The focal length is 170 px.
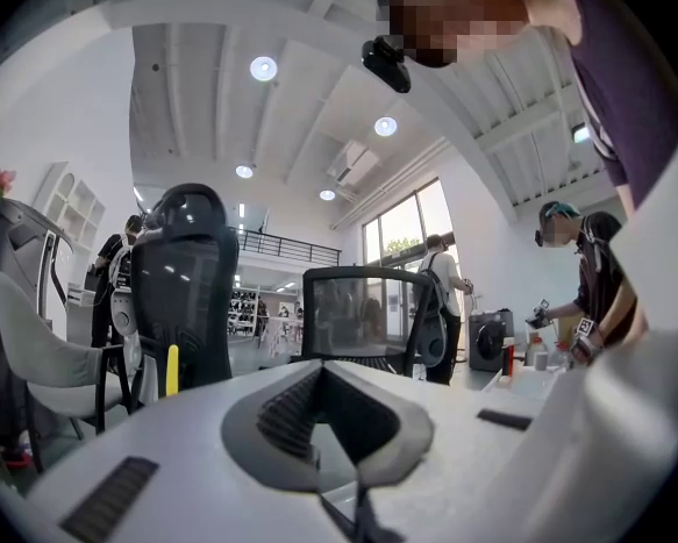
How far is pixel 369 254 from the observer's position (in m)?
6.140

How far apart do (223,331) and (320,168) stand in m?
6.240

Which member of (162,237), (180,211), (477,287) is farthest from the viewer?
(477,287)

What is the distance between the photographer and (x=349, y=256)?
21.300 ft

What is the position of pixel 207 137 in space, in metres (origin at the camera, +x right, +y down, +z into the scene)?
(-3.789, -4.026, 3.633)

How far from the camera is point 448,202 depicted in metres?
3.570

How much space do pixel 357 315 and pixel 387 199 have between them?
559.1 cm

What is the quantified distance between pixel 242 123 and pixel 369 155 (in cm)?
366.7

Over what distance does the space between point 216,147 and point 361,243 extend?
5.667m

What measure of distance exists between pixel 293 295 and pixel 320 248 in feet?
6.465

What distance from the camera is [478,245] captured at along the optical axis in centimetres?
296.1

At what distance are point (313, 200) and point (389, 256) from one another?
11.553 ft

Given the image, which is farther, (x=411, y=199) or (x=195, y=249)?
(x=411, y=199)

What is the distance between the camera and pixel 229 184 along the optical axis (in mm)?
4727

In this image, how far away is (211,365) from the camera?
0.357m

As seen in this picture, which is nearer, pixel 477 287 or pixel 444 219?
pixel 477 287

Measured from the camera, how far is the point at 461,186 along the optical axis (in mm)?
3298

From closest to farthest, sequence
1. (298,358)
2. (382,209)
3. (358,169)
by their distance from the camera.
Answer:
(298,358), (358,169), (382,209)

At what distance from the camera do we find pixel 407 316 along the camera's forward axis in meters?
0.631

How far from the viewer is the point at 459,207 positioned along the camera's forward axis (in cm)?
332.4

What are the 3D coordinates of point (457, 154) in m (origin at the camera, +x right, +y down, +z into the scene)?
(2.834, -2.759, 3.318)

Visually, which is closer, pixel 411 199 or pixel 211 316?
pixel 211 316

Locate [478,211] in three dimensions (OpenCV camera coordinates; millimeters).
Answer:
(2818, -1215, 2974)
